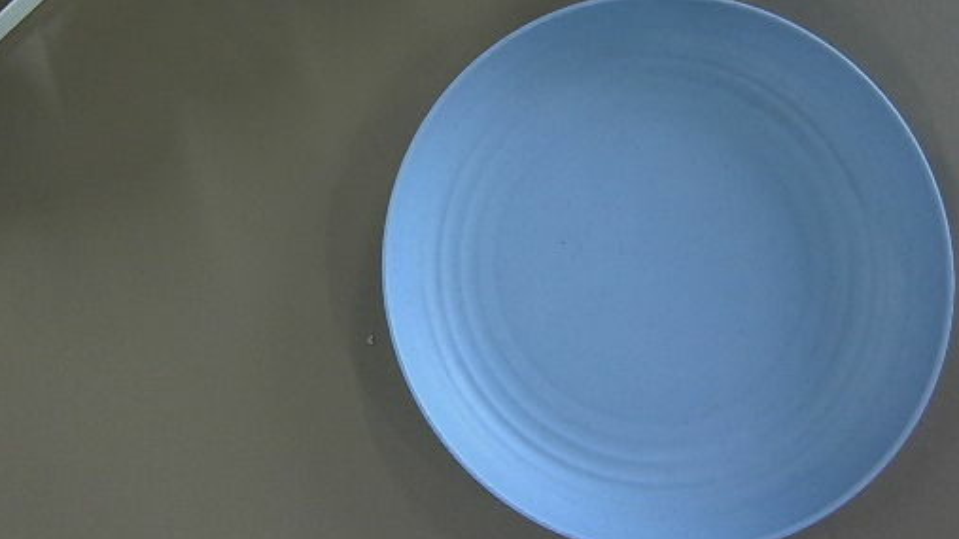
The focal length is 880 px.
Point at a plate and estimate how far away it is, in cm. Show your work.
Position in the image: (670, 271)
Edge pixels: (383, 274), (954, 274)
Apparent size = 954 − 383 = 571 px
Physical size ≈ 22.8 cm
Distance = focal length × physical size ÷ apparent size = 880 × 22.8 ÷ 571 = 35.1 cm
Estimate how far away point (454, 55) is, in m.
0.40
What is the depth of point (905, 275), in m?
0.35
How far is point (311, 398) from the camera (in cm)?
38.8
